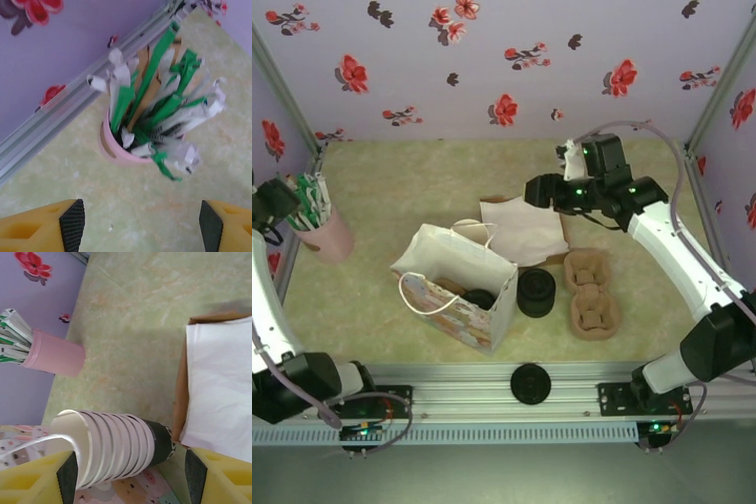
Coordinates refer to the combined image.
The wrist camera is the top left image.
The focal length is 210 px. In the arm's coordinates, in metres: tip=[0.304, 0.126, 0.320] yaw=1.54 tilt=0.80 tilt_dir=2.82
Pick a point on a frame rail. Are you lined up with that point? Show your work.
Frame rail: pixel (31, 140)
Where the gripper would land if lowered straight down: (94, 186)
Offset right in the image ≈ -0.119 m
Offset up in the image ≈ 0.080 m
Image right, in the arm's axes = (cos(yaw), sin(yaw)) = (cos(1.54), sin(1.54)) = (0.031, 1.000)
Image up, in the arm's axes = (-sin(yaw), cos(yaw)) = (-1.000, 0.031)
Move = offset right × image right + offset up × image up = -0.119 × (0.031, 1.000) + 0.080 × (-1.000, 0.031) = (-0.084, -0.117) m
Goal = tip + move = (0.304, 0.126) + (-0.084, -0.117) = (0.220, 0.009) m
Length of the move = √((-0.084)² + (-0.117)²) = 0.144 m
Lined up (within 0.02 m)? 0.144 ≥ 0.02, so no
